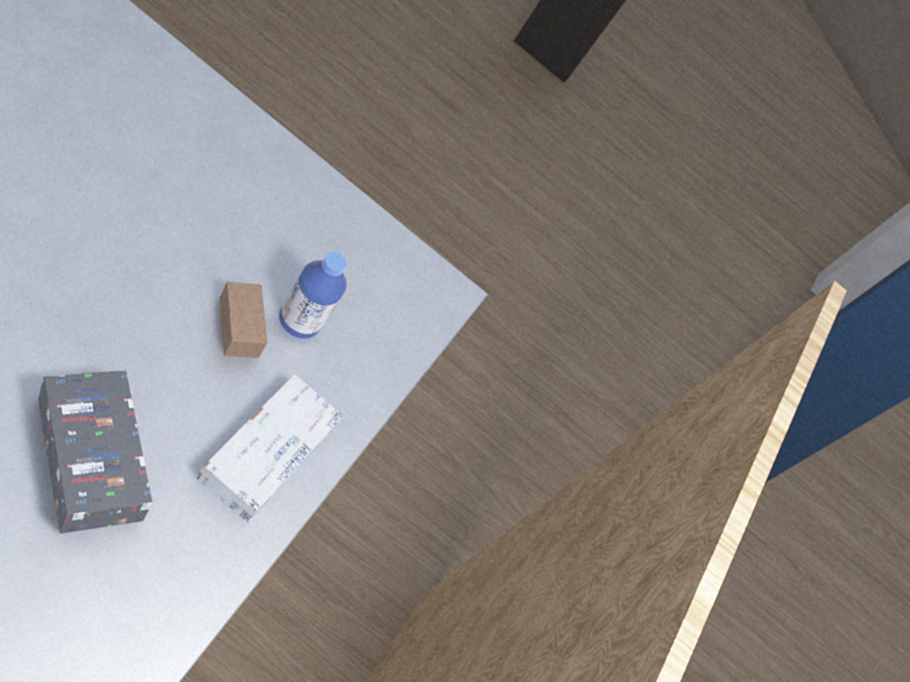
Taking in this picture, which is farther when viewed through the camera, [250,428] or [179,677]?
[250,428]

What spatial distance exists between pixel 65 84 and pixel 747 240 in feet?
8.327

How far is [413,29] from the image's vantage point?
3.380 meters

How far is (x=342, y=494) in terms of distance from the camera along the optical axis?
2.474 metres

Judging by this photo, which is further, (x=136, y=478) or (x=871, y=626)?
(x=871, y=626)

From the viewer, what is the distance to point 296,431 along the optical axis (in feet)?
4.564

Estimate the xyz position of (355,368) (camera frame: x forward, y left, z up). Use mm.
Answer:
(1529, 141, -40)

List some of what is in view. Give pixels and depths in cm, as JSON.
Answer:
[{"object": "bottle", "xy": [314, 296], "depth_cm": 142.9}]

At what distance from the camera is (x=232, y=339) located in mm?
1416

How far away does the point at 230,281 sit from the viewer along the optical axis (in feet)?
4.789

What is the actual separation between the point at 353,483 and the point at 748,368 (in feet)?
4.149

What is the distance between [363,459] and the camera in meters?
2.541

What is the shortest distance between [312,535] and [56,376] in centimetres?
119.8

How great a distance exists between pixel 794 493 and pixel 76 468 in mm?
2353

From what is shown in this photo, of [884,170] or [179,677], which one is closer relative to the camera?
[179,677]

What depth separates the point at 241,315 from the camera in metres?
1.440

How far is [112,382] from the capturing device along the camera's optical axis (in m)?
1.296

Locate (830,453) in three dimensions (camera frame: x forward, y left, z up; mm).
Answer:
(3234, -1134, -339)
